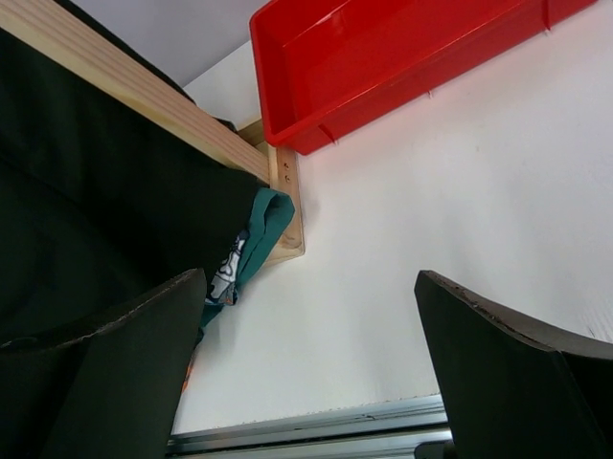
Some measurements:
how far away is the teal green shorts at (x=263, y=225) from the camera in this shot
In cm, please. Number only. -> 48.6
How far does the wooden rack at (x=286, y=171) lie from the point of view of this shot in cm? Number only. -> 54.6
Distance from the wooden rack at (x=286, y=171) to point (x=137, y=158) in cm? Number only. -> 20.5
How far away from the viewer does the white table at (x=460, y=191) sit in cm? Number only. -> 43.7
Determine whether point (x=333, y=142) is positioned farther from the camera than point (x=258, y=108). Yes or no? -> No.
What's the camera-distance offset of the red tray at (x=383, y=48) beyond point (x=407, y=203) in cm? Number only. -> 9.1
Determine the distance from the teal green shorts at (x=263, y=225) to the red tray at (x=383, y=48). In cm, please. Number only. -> 33.3
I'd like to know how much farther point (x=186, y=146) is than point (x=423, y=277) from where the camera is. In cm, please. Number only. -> 31.5
